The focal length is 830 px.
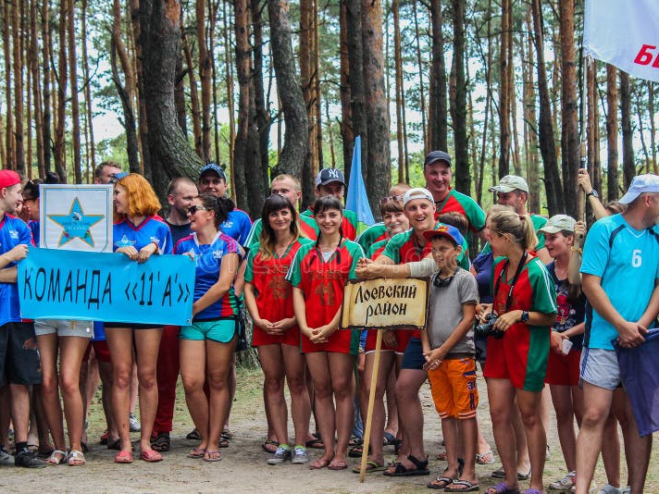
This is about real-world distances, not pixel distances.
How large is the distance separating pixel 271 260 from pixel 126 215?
1.33 metres

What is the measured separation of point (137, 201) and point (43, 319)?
1.25 meters

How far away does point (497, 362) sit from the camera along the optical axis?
19.3 ft

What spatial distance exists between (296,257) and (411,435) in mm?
1745

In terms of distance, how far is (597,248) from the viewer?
5348 millimetres

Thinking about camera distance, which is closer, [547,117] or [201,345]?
[201,345]

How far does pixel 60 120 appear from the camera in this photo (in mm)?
25579

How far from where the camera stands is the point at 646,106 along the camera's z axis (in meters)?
44.9

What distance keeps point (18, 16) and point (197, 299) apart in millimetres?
26890

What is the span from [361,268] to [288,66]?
20.9ft

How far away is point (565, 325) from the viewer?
6211mm

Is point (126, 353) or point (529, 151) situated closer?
point (126, 353)

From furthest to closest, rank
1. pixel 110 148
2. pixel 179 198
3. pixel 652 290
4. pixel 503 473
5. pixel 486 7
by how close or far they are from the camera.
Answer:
1. pixel 110 148
2. pixel 486 7
3. pixel 179 198
4. pixel 503 473
5. pixel 652 290

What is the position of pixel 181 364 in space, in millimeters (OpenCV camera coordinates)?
(-1276, 1012, 7159)

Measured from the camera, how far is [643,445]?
18.3ft

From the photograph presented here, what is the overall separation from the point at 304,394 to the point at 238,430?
1737 mm

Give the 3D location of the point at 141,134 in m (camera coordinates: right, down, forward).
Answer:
(-5.09, -3.04, 22.40)

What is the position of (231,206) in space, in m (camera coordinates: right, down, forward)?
(-0.90, -0.37, 7.59)

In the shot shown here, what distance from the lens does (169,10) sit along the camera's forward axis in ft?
38.0

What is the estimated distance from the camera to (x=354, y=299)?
6553mm

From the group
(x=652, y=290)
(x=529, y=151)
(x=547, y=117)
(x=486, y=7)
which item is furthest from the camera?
(x=529, y=151)

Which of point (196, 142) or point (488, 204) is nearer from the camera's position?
point (196, 142)

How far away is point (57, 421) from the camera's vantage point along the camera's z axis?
692cm
